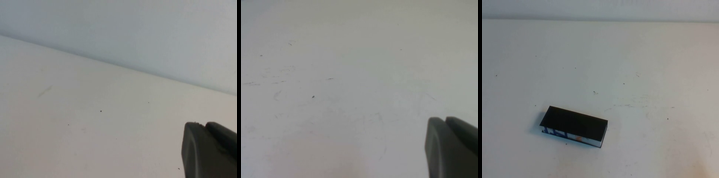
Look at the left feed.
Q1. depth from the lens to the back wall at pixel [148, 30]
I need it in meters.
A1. 0.679 meters.

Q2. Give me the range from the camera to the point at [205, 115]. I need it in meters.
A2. 0.563 meters.

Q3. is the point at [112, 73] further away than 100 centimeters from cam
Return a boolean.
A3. False

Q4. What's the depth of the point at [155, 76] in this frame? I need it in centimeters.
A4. 75.1 centimeters.

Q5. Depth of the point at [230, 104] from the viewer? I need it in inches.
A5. 25.4 inches.

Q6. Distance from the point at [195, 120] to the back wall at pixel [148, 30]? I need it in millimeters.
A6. 307 millimeters.

